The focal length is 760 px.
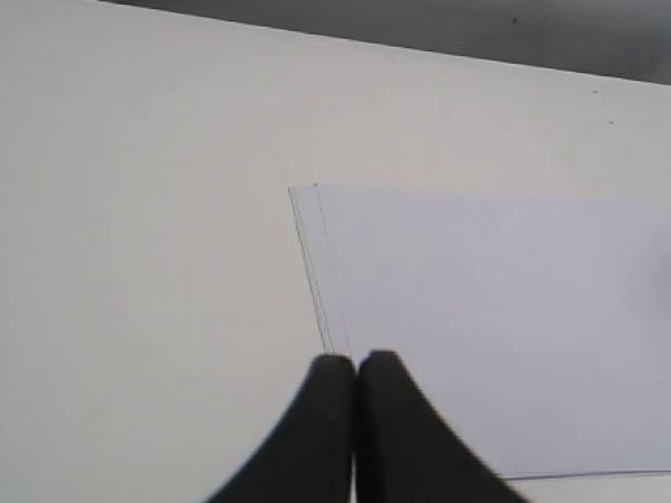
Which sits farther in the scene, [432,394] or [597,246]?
[597,246]

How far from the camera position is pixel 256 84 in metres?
0.577

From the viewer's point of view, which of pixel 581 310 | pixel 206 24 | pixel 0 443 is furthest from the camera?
pixel 206 24

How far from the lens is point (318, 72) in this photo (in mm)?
615

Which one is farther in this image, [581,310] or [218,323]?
[581,310]

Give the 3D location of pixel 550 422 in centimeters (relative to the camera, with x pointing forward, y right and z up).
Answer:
(37.9, 10.6, -8.4)

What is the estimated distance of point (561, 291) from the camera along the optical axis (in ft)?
1.500

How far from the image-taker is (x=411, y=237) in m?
0.471

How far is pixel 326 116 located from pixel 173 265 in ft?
0.664

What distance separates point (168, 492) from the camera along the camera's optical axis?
1.027 feet

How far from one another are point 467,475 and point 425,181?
450 millimetres

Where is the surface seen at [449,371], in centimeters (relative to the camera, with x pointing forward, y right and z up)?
(39.2, 5.8, -6.1)

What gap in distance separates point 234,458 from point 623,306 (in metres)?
0.256

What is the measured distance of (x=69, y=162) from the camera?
0.459 meters

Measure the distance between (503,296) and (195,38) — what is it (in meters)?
0.336

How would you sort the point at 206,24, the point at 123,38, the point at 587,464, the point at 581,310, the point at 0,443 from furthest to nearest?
1. the point at 206,24
2. the point at 123,38
3. the point at 581,310
4. the point at 587,464
5. the point at 0,443

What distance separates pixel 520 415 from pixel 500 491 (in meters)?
0.315

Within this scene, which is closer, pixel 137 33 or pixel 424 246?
pixel 424 246

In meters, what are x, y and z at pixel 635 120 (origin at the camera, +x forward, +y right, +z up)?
(0.658, 0.259, 0.113)

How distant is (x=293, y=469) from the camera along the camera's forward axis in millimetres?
82

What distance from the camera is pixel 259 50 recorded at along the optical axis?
62.3 centimetres

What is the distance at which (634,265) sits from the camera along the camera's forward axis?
1.613 feet

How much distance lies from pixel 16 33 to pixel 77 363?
0.318 m
